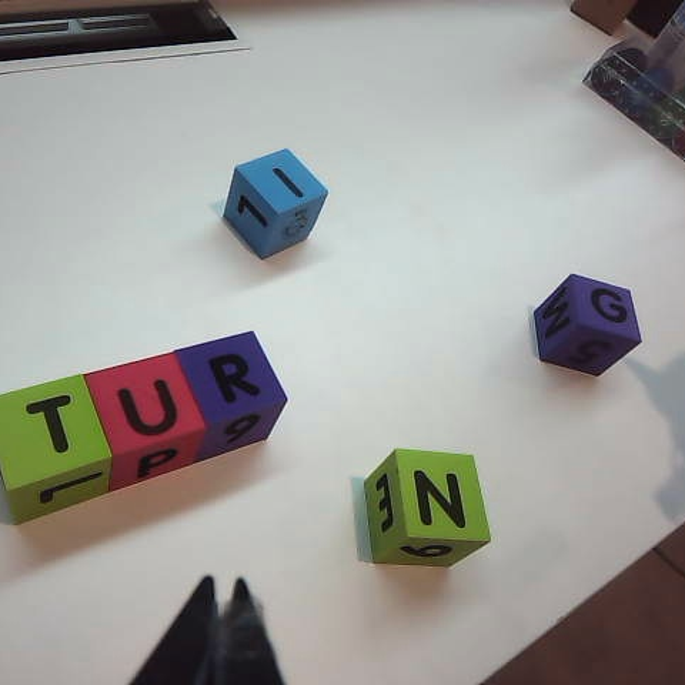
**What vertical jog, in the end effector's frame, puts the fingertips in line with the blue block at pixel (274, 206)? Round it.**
Shift 6 centimetres down.

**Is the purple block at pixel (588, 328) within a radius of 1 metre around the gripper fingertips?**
Yes

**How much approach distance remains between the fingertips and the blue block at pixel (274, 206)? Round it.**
38 centimetres along the approach axis.

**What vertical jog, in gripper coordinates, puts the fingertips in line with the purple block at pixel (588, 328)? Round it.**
It's 14 centimetres down.

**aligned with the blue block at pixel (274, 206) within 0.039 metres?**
No

